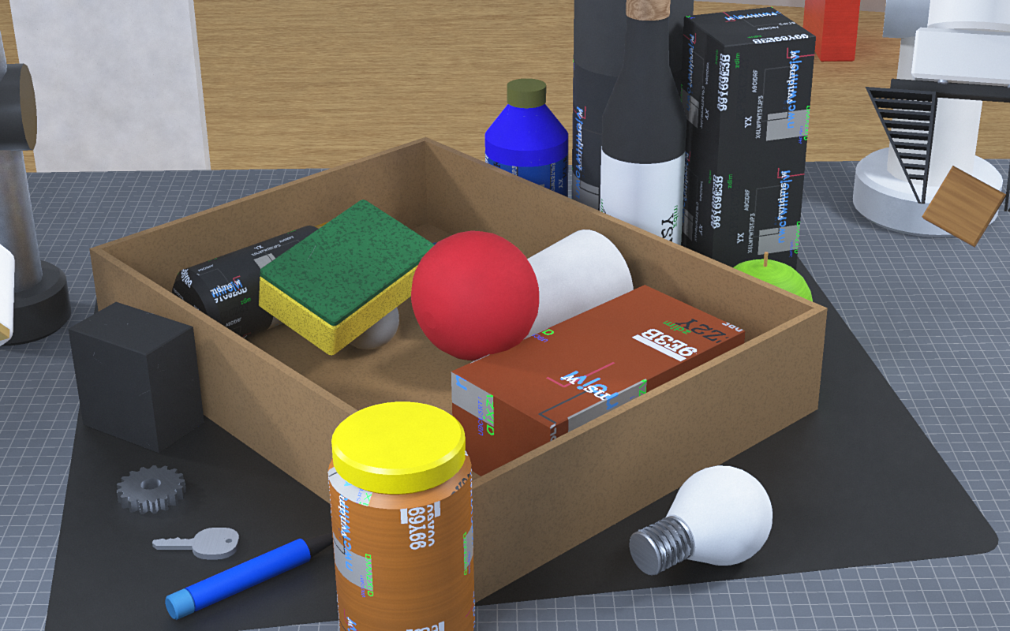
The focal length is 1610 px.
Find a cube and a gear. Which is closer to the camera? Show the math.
Cube: pixel (963, 206), depth ≈ 81.1 cm
Gear: pixel (151, 489), depth ≈ 96.5 cm
Comparison: 81.1 < 96.5
Closer: cube
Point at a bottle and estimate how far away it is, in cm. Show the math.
Position in the image: (645, 129)
Opposite edges: (602, 120), (685, 122)
Apparent size = √((685 - 602)² + (122 - 120)²) = 83 px
True size ≈ 5.8 cm
Depth = focal length × true size / apparent size = 1610 × 5.8 / 83 = 112.5 cm
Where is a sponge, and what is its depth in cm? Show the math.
Position in the image: (343, 276)
Opposite edges: (283, 322), (407, 227)
Apparent size = √((407 - 283)² + (322 - 227)²) = 156 px
True size ≈ 10.9 cm
Depth = focal length × true size / apparent size = 1610 × 10.9 / 156 = 112.5 cm
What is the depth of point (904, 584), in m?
0.891
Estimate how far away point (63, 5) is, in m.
2.199
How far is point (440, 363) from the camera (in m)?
1.106
